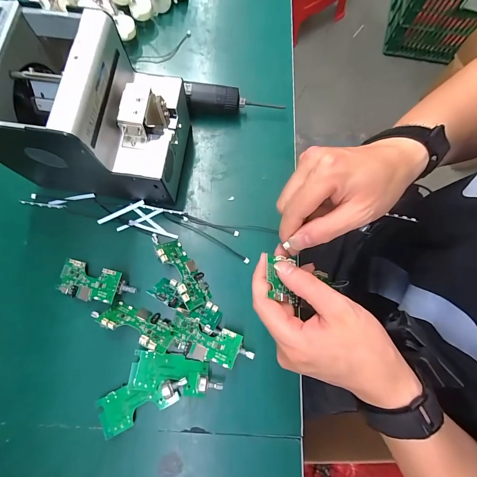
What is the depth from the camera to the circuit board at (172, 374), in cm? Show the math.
Edge pixels: (131, 368), (222, 383)
Real size parallel to the image plane ≈ 10.2 cm
Size in pixels = √((222 - 131)² + (383 - 368)²) = 92 px
Focal length ≈ 260 px
Distance from the camera = focal length · real size / size in pixels = 260 · 10.2 / 92 = 28.8 cm
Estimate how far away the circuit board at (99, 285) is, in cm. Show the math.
Edge pixels: (61, 272), (135, 292)
Real size parallel to the image plane ≈ 9.3 cm
Size in pixels = √((135 - 61)² + (292 - 272)²) = 77 px
Distance from the camera = focal length · real size / size in pixels = 260 · 9.3 / 77 = 31.4 cm
